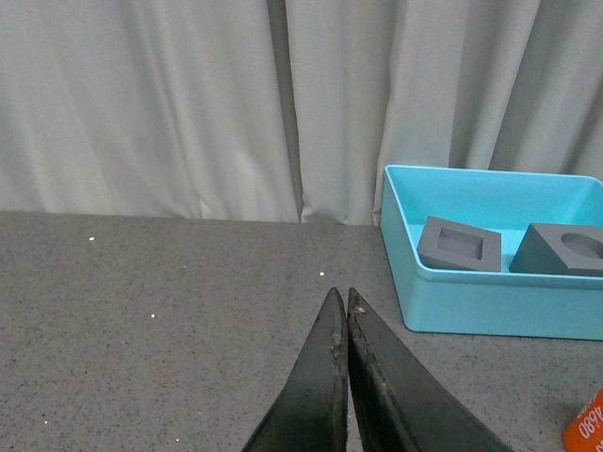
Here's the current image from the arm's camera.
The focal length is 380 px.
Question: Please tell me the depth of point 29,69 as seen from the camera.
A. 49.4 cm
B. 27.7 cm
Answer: A

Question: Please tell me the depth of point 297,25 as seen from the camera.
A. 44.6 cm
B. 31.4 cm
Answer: A

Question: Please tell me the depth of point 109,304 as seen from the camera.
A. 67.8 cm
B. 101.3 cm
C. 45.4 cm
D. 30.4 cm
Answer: C

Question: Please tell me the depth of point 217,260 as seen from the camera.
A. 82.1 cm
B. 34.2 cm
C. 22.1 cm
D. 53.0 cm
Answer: D

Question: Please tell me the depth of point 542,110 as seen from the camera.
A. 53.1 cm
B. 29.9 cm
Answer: A

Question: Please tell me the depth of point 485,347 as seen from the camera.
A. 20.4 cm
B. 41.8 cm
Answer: B

